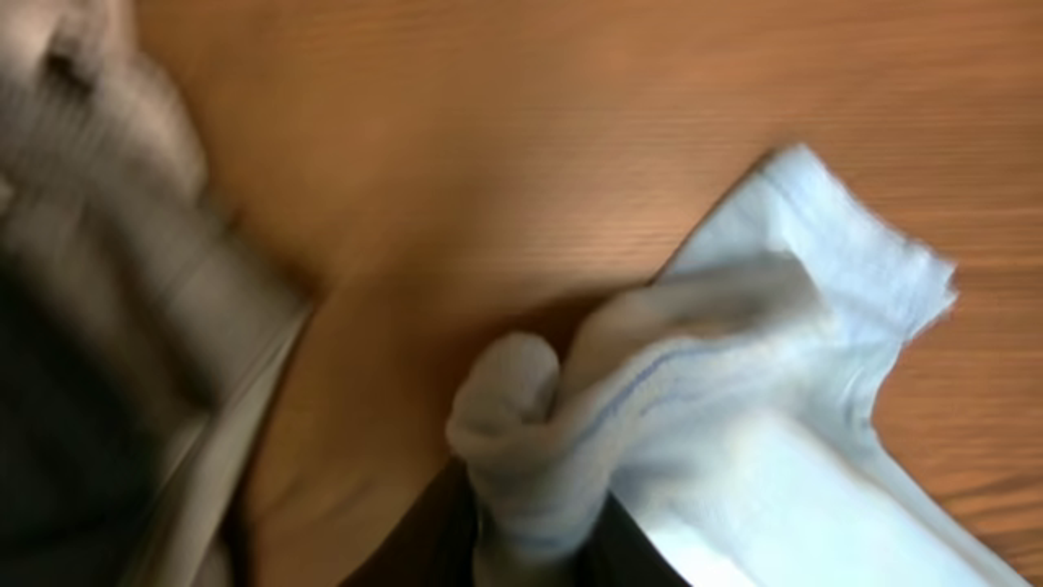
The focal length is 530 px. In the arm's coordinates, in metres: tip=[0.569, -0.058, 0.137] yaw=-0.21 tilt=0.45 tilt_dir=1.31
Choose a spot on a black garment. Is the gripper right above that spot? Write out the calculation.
Black garment: pixel (77, 449)
Where the gripper would land: (512, 368)
Gap right in the picture ≈ -0.107 m
Gap up in the picture ≈ -0.006 m
Picture right, in the arm's axes = (cos(yaw), sin(yaw)) = (cos(-0.21), sin(-0.21)) = (0.978, -0.208)
Picture up, in the arm's axes = (-sin(yaw), cos(yaw)) = (0.208, 0.978)
Move = gap right × picture right + gap up × picture up = -0.107 × (0.978, -0.208) + (-0.006) × (0.208, 0.978) = (-0.106, 0.016) m
New position = tip + move = (0.569, -0.058) + (-0.106, 0.016) = (0.463, -0.042) m
Length of the move = √((-0.106)² + 0.016²) = 0.107 m
Lined up (within 0.02 m)? 0.107 ≥ 0.02, so no
